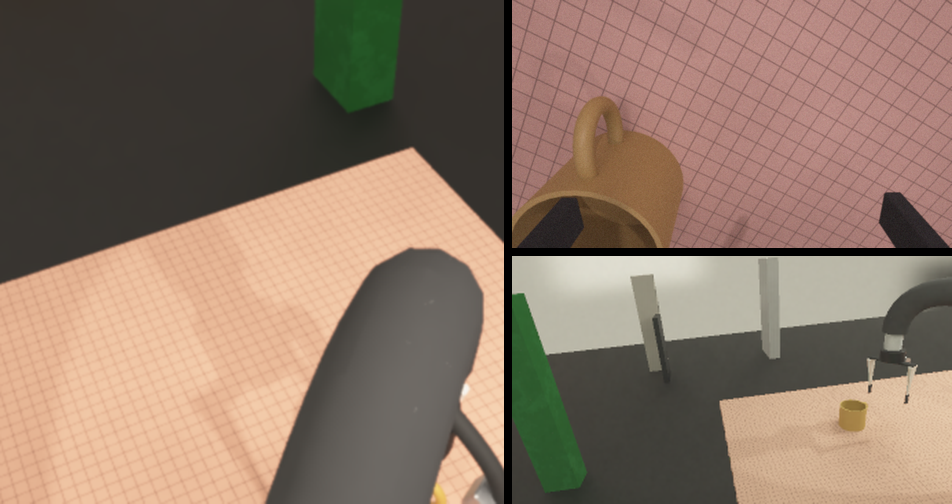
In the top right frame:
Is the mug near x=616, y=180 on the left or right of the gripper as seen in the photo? That's left.
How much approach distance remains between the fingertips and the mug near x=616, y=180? 1.9 inches in the pointing direction.
